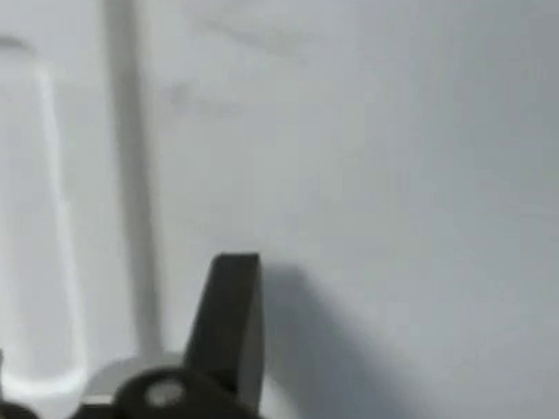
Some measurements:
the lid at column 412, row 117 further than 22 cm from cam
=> No
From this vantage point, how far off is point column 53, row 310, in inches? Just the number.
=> 6.5
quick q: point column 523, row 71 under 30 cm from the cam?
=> Yes
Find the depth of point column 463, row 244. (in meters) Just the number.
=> 0.162
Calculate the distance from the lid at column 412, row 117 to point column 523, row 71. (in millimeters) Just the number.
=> 17
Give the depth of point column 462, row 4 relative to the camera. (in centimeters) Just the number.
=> 13.9
